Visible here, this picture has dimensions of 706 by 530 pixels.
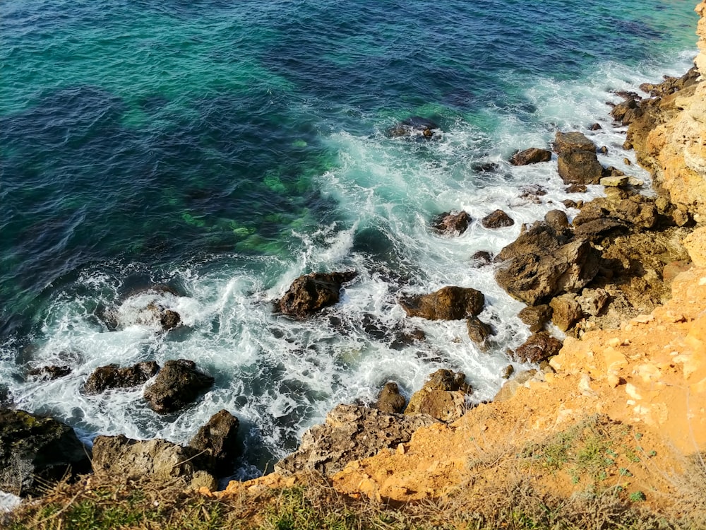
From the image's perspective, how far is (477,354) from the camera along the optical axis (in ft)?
78.8

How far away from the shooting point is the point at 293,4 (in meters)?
57.3

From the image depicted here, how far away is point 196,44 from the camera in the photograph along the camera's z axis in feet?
160

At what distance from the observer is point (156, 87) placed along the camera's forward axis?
139 feet

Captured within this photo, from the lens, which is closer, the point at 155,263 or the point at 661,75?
the point at 155,263

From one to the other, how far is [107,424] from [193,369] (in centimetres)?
412

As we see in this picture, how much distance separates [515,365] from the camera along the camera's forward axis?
77.1 ft

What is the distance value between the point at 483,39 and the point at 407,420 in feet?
159

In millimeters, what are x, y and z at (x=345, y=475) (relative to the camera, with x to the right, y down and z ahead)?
(-223, 6340, 14734)

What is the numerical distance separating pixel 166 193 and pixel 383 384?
1988 centimetres

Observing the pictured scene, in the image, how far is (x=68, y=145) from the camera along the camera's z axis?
1399 inches

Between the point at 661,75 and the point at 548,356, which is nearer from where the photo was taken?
the point at 548,356

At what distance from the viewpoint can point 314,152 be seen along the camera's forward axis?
1470 inches

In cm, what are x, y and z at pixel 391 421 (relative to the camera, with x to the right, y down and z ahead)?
(143, 583, 1827)

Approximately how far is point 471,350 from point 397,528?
1468cm

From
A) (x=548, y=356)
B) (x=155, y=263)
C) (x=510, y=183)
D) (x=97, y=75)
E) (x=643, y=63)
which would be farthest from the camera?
(x=643, y=63)

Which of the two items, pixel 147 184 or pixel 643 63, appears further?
pixel 643 63

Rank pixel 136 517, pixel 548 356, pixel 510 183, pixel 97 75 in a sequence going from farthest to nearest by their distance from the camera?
1. pixel 97 75
2. pixel 510 183
3. pixel 548 356
4. pixel 136 517

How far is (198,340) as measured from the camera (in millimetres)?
24797

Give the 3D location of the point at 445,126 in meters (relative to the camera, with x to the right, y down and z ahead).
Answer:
(7.73, -11.49, 40.78)

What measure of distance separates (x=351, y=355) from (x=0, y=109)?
3466 cm

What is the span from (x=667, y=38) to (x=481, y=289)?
52475 mm

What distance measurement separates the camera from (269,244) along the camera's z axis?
98.9ft
